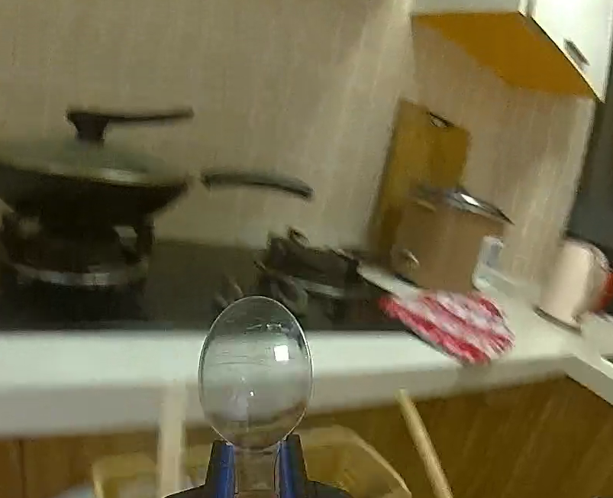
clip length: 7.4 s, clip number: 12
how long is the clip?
7.4 s
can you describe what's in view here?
it's a slightly blurry kitchen counter with a black gas stove and a lidded dark pan on the left burner. to the right there's a red and white cloth, a brownish lidded container, a wooden board leaning on the wall and a pale kettle-like thing. in front, the gripper has a clear rounded object, with a yellowish basket or tub below.
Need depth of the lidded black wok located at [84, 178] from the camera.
47.9 cm.
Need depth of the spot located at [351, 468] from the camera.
30.7 cm.
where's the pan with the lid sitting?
it's on the left burner of the black stove.
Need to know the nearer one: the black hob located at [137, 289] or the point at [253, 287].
The black hob located at [137, 289].
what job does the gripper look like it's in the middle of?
handling a clear, rounded utensil in a kitchen
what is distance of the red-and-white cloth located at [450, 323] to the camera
73.9 cm.
